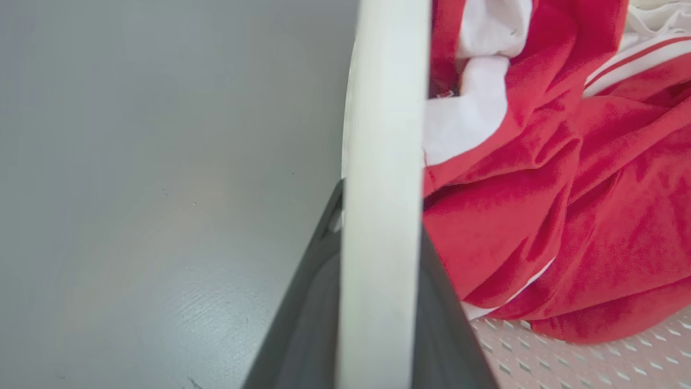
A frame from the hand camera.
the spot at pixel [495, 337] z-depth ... 0.200 m
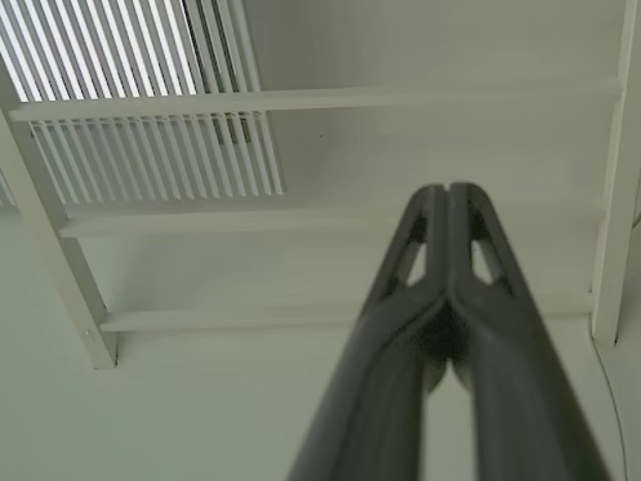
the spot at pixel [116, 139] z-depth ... 1.073 m
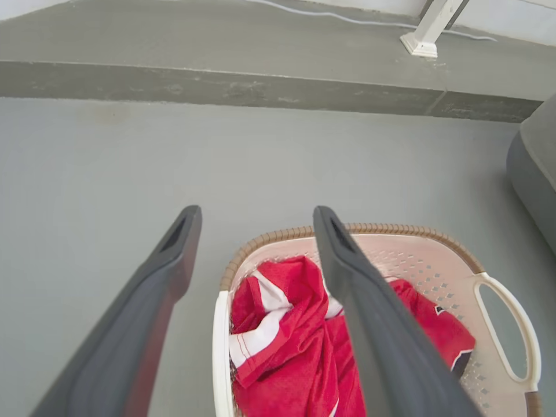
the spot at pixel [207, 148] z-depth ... 0.492 m
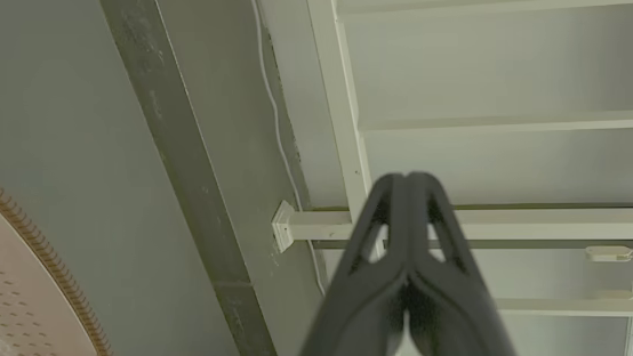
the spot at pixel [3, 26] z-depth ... 0.590 m
